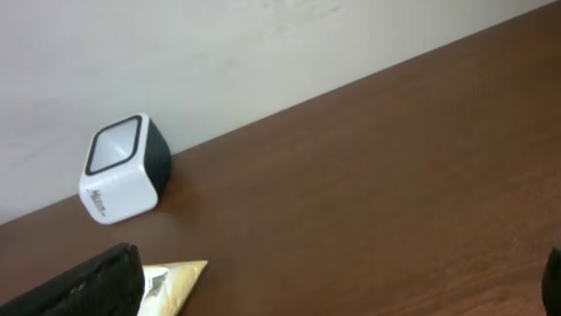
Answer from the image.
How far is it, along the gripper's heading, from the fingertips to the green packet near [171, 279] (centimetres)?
17.1cm
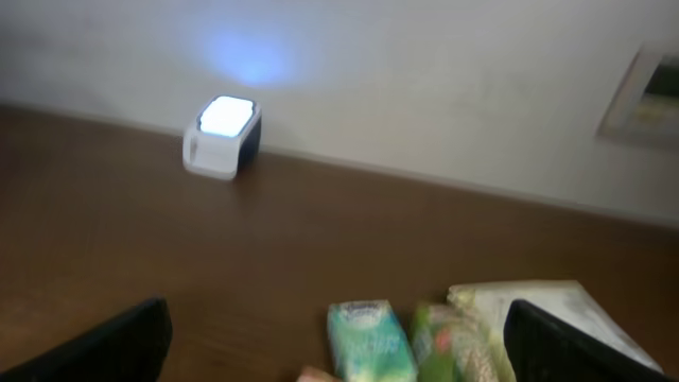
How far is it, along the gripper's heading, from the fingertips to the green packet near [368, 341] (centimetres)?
12.3cm
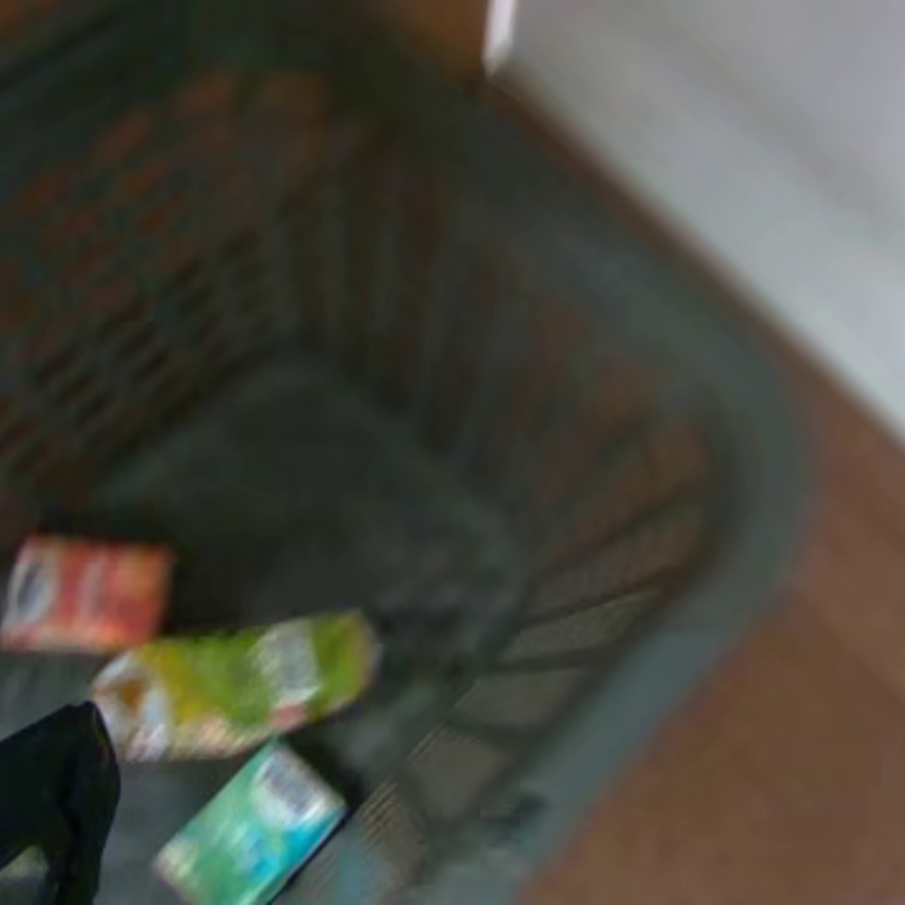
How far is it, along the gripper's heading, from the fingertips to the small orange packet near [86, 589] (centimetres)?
27.6cm
